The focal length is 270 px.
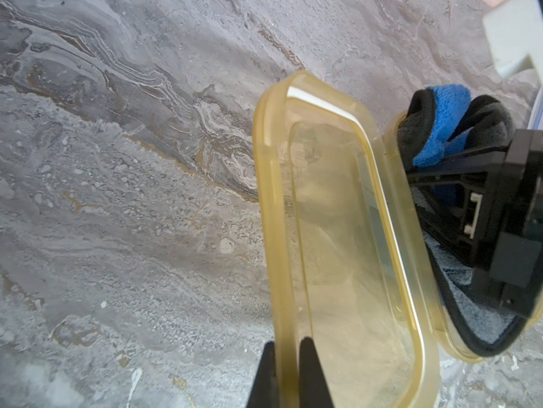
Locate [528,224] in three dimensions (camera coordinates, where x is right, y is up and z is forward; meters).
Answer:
(0.111, -0.008, 0.105)

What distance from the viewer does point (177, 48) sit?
205 mm

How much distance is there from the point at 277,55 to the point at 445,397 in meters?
0.317

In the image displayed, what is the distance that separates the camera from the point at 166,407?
0.546 ft

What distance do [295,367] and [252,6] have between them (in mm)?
255

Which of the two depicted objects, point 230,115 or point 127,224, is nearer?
point 127,224

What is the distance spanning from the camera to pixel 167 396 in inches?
6.60

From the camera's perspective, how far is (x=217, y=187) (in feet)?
0.645

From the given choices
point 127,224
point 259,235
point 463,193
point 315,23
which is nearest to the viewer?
point 463,193

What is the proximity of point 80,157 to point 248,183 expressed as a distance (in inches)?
4.13

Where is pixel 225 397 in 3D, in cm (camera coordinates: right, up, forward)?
(-2.9, -11.7, 17.6)

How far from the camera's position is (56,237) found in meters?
0.166

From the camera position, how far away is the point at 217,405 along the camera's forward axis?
17.4 cm

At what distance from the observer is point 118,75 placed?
190 millimetres

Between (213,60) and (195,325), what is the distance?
0.595 ft

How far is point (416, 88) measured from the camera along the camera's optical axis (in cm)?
27.5

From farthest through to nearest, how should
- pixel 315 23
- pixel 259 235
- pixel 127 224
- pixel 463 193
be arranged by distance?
pixel 315 23
pixel 259 235
pixel 127 224
pixel 463 193

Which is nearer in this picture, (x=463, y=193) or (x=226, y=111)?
(x=463, y=193)

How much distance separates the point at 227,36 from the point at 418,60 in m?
0.212

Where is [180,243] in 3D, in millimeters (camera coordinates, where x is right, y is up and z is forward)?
(-60, -24, 184)

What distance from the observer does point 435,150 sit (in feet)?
0.516

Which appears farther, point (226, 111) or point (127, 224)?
point (226, 111)

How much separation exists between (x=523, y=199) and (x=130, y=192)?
0.721ft
